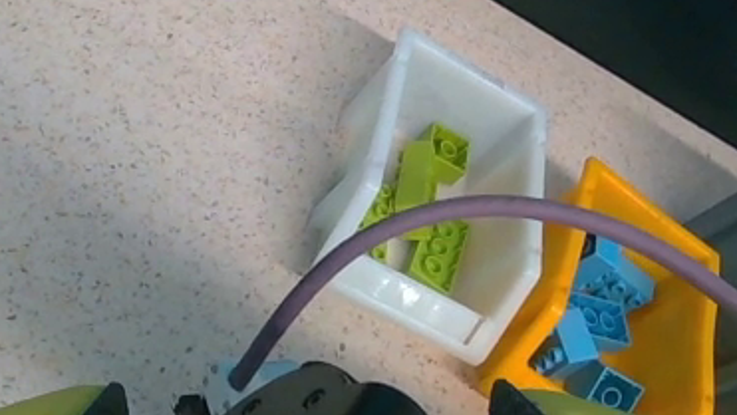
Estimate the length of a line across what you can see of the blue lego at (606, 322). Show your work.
True size ~ 4.3 cm
Opposite edges: (585, 293), (624, 346)
Apparent size = sqrt((624 - 585)**2 + (346 - 293)**2) = 66 px
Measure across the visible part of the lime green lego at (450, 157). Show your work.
True size ~ 4.2 cm
Opposite edges: (438, 124), (459, 178)
Apparent size = sqrt((459 - 438)**2 + (178 - 124)**2) = 58 px
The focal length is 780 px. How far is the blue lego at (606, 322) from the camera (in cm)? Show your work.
Depth = focal length * true size / apparent size = 780 * 4.3 / 66 = 50.8 cm
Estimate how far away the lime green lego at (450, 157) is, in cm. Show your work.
Depth = focal length * true size / apparent size = 780 * 4.2 / 58 = 56.5 cm
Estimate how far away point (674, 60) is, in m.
0.742
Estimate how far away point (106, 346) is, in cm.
39.2
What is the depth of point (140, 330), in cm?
40.5
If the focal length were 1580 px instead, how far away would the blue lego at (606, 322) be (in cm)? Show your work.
Depth = focal length * true size / apparent size = 1580 * 4.3 / 66 = 102.9 cm
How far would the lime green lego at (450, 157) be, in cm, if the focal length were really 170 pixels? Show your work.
Depth = focal length * true size / apparent size = 170 * 4.2 / 58 = 12.3 cm
